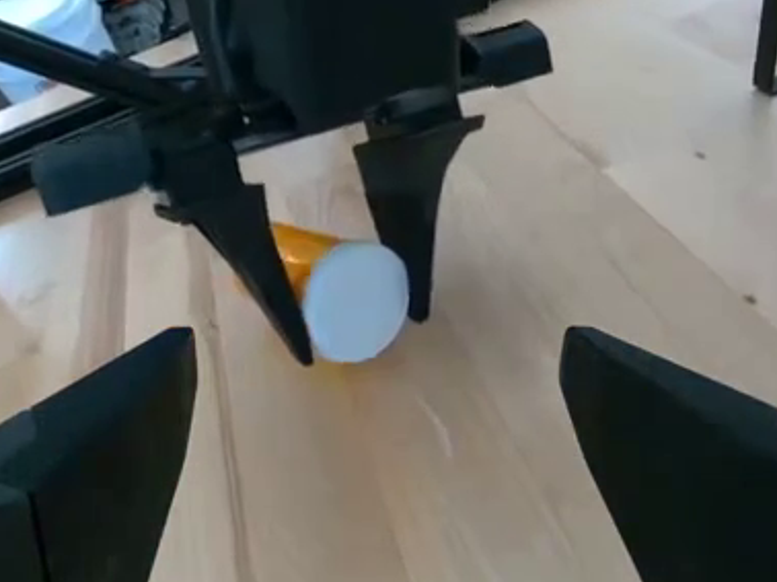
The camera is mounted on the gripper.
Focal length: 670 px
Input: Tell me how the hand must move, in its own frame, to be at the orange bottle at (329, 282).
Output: left by 0.2in, then down by 1.7in, then forward by 4.7in
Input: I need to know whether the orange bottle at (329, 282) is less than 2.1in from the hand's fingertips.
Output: nope
